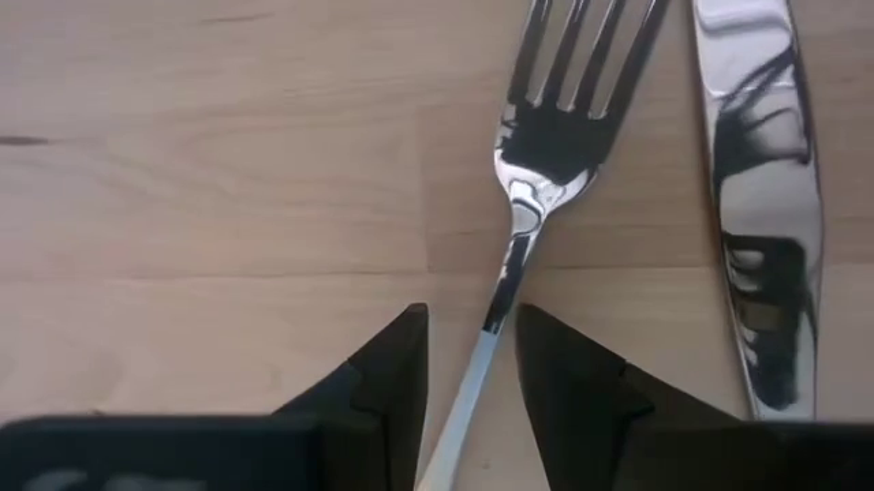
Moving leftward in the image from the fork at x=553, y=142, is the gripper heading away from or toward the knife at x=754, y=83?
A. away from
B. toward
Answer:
A.
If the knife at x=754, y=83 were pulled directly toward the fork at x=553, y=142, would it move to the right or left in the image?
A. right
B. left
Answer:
B.
